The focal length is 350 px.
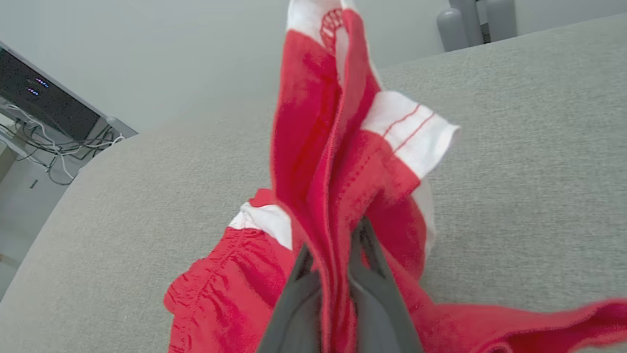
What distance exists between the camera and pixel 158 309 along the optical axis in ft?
1.033

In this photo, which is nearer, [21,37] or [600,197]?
[600,197]

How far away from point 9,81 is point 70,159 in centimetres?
41.2

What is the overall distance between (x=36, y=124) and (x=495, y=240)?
1939 millimetres

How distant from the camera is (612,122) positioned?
203 millimetres

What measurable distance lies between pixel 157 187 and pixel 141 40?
49.5 centimetres

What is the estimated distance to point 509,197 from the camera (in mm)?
207

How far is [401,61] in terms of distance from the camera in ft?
2.171

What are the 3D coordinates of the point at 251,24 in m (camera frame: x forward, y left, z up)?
(0.688, 0.116, 0.285)

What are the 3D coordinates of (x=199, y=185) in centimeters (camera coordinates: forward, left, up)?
(39.3, 12.3, -1.0)

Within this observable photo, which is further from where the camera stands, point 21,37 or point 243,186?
point 21,37

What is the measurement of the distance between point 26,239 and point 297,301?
6.593 ft

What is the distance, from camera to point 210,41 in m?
0.748

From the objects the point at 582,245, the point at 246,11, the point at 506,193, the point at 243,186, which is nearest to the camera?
the point at 582,245

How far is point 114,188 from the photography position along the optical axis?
1.687ft

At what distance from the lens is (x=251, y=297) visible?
209 millimetres

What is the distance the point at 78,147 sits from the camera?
1703 mm

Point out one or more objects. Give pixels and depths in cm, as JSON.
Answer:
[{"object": "black box", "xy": [31, 95], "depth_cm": 152.5}]
